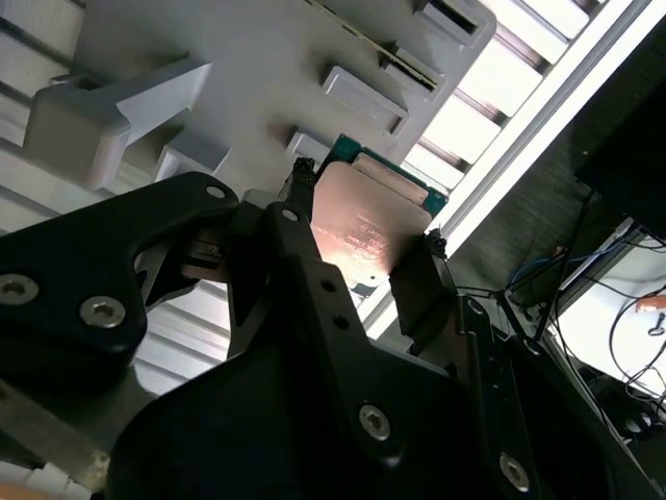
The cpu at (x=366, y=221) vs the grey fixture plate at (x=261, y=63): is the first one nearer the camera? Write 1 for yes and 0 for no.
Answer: 1
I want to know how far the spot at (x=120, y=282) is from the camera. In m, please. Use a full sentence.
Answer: In camera coordinates, the spot at (x=120, y=282) has a depth of 0.069m.
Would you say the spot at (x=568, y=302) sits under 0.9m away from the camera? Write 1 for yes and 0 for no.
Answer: 0
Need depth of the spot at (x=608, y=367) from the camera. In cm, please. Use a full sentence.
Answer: The spot at (x=608, y=367) has a depth from the camera of 139.5cm.
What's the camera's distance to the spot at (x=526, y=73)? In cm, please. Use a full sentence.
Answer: Seen from the camera, the spot at (x=526, y=73) lies at a depth of 26.7cm.
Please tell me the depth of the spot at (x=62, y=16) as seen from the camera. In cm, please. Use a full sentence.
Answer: Measured from the camera, the spot at (x=62, y=16) is 25.3cm away.
